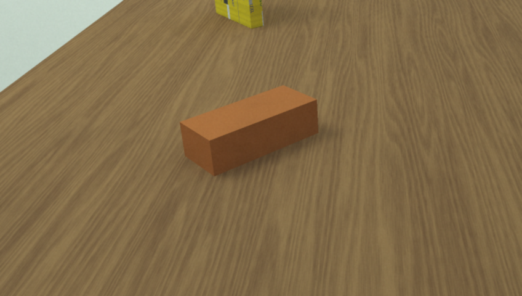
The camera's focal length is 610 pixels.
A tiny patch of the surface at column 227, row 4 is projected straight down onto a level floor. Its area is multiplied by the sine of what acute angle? 0 deg
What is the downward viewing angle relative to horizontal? 27 deg
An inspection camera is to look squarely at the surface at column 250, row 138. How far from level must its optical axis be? 0 deg
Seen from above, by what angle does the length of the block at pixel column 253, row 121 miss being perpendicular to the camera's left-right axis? 57 deg
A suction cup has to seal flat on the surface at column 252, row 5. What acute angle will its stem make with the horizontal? 1 deg
